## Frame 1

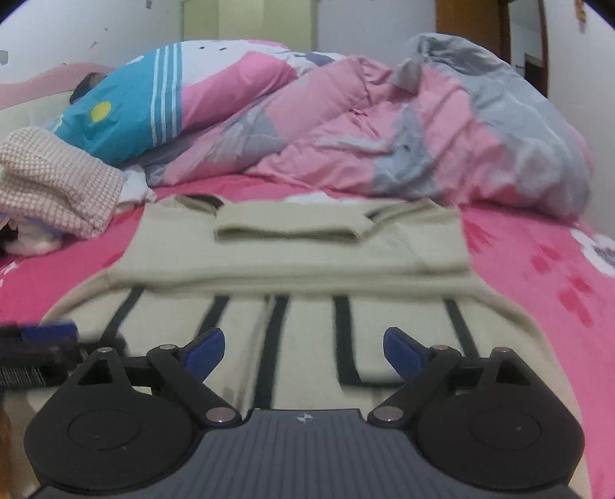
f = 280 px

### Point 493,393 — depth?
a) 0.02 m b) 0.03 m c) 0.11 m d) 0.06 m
d)

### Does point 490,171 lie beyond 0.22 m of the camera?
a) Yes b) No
a)

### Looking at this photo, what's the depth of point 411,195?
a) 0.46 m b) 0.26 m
a)

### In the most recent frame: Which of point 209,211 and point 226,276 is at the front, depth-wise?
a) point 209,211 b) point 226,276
b)

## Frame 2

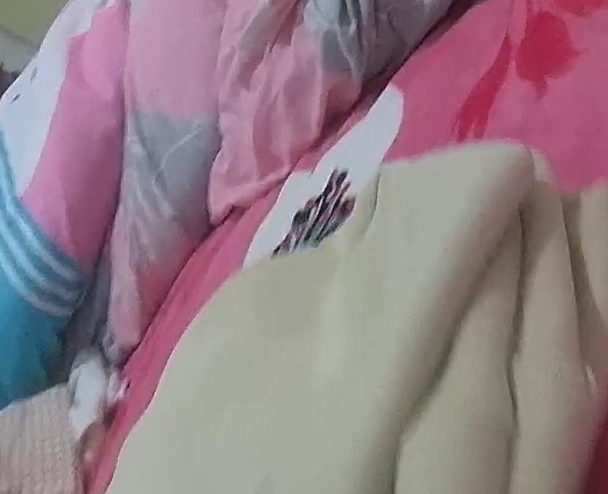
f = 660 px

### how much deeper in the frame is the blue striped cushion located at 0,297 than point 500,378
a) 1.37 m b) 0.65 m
b)

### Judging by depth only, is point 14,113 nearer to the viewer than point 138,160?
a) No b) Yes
a)

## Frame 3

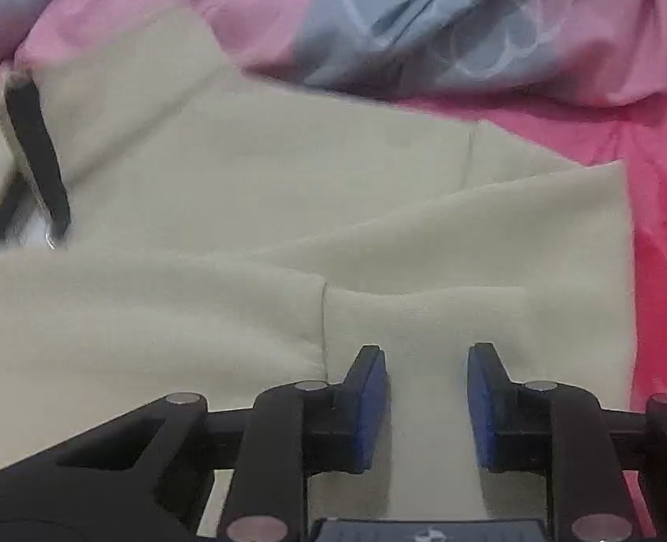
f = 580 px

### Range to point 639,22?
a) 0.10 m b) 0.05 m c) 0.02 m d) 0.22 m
d)

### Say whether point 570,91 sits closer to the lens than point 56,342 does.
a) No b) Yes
a)

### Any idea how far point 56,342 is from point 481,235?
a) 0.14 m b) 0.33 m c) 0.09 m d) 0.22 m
a)

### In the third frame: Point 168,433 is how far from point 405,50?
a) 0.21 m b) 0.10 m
a)

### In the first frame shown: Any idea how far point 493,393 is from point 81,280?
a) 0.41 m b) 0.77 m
a)

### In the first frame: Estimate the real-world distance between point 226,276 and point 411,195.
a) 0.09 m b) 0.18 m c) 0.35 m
c)

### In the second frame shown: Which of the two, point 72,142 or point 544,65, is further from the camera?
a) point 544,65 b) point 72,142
b)

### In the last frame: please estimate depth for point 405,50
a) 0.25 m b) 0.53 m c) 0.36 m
a)

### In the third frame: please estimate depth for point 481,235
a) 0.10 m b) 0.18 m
b)

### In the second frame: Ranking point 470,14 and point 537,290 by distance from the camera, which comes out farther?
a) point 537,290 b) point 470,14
b)

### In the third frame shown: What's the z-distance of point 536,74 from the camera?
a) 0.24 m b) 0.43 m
a)

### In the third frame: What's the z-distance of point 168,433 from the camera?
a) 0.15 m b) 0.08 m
b)

